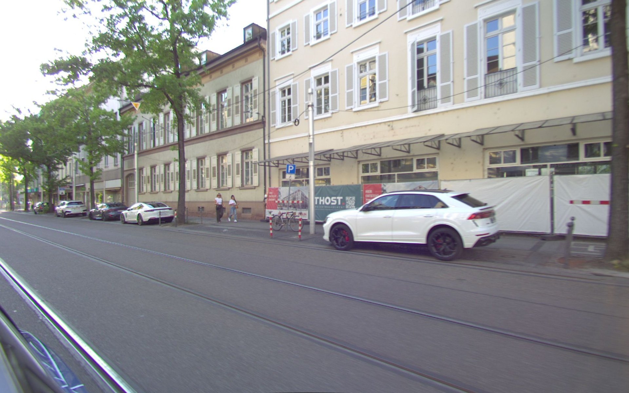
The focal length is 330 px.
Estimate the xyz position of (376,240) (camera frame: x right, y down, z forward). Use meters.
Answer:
(1.85, 1.20, 9.01)

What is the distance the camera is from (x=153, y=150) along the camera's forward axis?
101 feet

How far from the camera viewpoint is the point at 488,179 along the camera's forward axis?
11414 mm

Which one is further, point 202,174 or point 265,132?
point 202,174

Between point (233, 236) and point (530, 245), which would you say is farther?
point (233, 236)

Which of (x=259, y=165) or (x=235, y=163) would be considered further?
(x=235, y=163)

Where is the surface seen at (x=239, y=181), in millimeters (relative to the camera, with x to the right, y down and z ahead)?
(-4751, -904, 22124)

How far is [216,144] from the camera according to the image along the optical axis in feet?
78.8

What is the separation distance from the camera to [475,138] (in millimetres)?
12387

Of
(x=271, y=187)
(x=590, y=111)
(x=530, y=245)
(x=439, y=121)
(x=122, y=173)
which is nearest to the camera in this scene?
(x=530, y=245)

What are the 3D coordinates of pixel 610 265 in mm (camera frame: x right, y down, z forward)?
(6129, 1383, 6659)

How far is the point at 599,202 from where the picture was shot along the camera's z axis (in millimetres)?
9445

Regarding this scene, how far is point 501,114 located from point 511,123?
53 centimetres

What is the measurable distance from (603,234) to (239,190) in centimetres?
1837

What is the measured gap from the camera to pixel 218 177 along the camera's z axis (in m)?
24.0

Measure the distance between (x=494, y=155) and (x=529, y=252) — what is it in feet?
15.9

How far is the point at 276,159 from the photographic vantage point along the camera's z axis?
17495 millimetres

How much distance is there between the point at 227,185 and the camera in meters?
22.9

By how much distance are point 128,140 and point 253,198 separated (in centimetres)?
2236

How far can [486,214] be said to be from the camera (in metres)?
7.73

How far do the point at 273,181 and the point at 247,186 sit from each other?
286 centimetres

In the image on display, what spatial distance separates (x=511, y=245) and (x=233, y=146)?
58.5 feet

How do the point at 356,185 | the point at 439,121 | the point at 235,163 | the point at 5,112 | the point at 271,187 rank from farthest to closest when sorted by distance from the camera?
the point at 5,112 > the point at 235,163 > the point at 271,187 > the point at 356,185 > the point at 439,121
